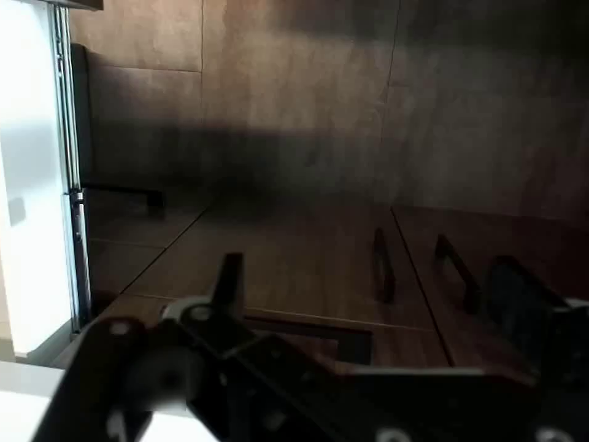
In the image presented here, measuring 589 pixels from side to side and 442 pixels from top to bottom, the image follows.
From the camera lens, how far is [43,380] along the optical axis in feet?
1.237

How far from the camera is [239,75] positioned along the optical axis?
101.5cm

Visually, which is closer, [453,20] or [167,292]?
[167,292]

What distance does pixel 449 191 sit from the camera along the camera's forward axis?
1.045 meters

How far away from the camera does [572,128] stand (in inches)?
38.89

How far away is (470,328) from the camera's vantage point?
1.784 feet

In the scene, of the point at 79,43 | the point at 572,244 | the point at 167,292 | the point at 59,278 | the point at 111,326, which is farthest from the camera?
the point at 79,43

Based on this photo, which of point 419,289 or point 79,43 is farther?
point 79,43

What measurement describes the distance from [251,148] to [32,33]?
682 millimetres

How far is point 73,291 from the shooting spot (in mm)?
483

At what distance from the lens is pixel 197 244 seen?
72.5 centimetres

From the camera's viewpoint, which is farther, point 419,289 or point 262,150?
point 262,150

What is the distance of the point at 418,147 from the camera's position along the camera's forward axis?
1.025m

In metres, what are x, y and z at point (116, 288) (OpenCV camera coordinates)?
(-0.224, 0.085, 0.559)

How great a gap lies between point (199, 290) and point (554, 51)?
2.880 feet

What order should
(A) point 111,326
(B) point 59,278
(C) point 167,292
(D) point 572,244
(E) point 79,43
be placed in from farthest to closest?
(E) point 79,43
(D) point 572,244
(C) point 167,292
(B) point 59,278
(A) point 111,326

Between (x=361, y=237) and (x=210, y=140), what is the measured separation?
1.508 feet

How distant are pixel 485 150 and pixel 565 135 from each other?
0.163 metres

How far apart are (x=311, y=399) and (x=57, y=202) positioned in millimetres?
442

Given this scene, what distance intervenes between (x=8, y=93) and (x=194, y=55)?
69.5 cm

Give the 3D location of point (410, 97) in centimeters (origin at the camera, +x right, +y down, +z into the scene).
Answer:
(25.4, -27.0, 99.8)

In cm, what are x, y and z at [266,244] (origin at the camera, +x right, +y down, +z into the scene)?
(-4.7, 4.0, 75.3)

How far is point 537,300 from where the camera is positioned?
131 millimetres
